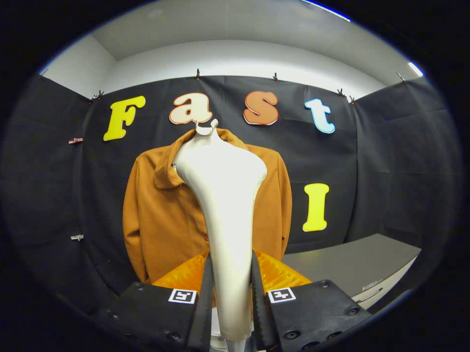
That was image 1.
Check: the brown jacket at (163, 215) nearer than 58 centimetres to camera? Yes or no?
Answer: yes
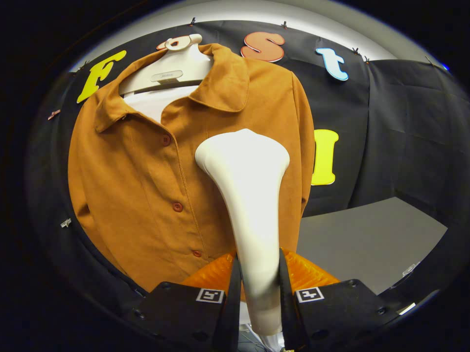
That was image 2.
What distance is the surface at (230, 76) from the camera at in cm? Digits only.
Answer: 16.5
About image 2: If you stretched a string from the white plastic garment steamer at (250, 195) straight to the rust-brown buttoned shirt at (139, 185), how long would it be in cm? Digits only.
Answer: 15.3
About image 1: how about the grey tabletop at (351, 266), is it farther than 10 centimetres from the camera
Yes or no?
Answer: yes
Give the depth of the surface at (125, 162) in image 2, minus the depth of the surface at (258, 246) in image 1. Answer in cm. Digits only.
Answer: -16.6
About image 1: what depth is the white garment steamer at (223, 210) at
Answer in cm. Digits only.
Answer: 11.6
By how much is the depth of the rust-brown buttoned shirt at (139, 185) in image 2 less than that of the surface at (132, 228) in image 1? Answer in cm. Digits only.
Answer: 12.3
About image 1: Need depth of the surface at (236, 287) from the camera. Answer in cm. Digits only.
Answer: 9.4
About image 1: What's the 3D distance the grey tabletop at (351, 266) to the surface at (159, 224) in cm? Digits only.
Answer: 54.9
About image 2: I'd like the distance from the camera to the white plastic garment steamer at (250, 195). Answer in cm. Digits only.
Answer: 12.1
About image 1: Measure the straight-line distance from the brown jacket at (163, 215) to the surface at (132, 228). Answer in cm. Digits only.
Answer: 9.5
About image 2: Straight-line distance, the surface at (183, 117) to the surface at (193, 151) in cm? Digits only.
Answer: 4.9
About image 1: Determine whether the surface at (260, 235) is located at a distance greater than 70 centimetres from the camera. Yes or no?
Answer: no
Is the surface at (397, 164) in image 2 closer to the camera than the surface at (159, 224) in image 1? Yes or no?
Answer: no
